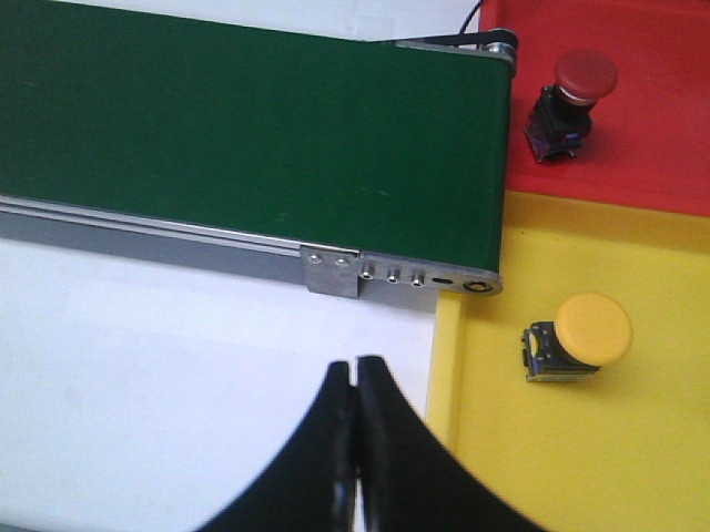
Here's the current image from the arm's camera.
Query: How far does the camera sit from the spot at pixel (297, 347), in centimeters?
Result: I'd say 35.1 centimeters.
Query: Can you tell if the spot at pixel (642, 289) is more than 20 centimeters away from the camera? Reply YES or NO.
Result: YES
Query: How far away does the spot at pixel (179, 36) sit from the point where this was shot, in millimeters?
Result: Looks like 362 millimeters.
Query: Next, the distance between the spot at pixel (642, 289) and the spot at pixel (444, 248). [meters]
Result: approx 0.157 meters
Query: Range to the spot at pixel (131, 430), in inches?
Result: Depth: 13.0 inches.
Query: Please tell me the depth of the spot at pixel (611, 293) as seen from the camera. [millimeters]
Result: It's roughly 364 millimeters from the lens.
